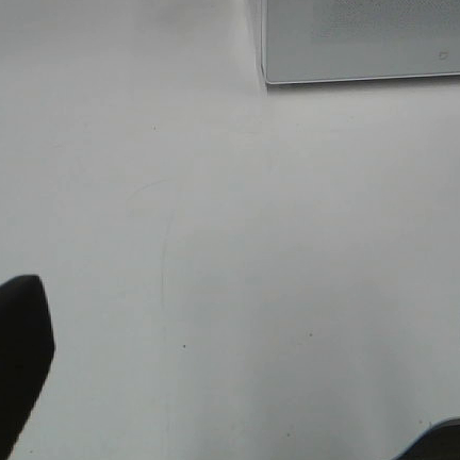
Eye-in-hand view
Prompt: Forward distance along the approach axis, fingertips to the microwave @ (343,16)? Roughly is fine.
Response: Approximately 41cm.

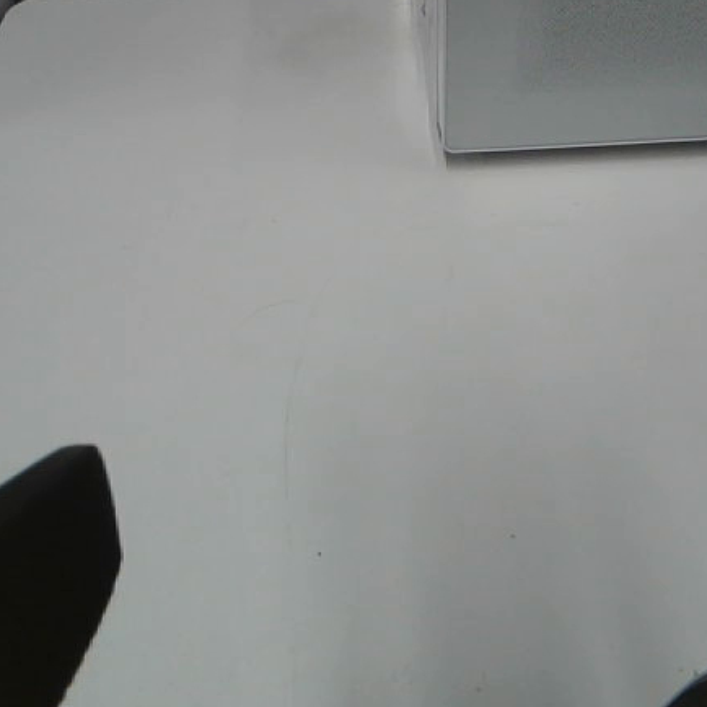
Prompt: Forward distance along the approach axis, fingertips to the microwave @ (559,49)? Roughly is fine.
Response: Approximately 41cm.

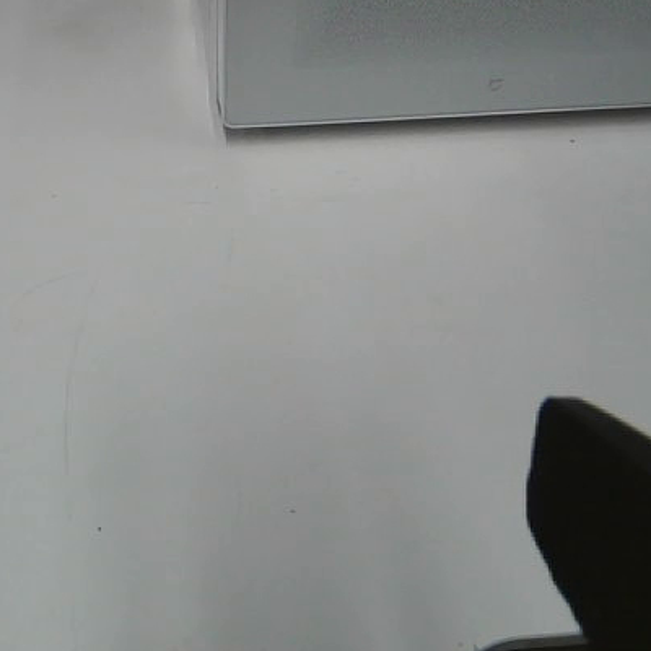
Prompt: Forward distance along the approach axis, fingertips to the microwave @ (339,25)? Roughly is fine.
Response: Approximately 41cm.

